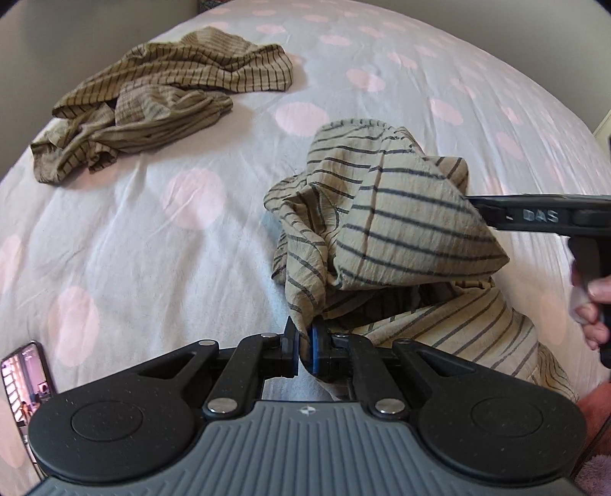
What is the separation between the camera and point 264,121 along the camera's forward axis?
312 mm

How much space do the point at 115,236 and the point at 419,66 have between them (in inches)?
24.89

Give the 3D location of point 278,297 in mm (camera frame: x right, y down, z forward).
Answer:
(-22, 33, 218)

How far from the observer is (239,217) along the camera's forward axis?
244 mm

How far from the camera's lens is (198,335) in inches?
7.62

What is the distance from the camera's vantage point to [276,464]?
43 mm

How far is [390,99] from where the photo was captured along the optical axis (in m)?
0.381

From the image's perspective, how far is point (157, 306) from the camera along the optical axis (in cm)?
19.8

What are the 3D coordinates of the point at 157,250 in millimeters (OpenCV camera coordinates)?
(-128, -3, 218)

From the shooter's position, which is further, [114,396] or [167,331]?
[167,331]

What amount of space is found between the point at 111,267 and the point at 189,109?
0.191 m

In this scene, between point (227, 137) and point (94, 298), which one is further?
point (227, 137)

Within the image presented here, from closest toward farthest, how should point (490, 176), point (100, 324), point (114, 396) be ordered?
point (114, 396)
point (100, 324)
point (490, 176)

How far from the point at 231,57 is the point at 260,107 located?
131mm

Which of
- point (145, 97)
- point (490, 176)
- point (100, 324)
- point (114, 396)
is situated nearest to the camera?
point (114, 396)

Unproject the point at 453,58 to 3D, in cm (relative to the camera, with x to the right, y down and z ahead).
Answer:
(41.4, -55.3, 58.3)

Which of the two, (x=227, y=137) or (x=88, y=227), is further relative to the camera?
(x=227, y=137)

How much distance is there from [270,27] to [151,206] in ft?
1.772

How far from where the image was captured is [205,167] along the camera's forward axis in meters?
0.266

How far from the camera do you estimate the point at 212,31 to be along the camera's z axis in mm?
374

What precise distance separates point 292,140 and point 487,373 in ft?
0.968

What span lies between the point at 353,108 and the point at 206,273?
29.0cm

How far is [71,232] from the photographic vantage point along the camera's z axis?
21.0cm
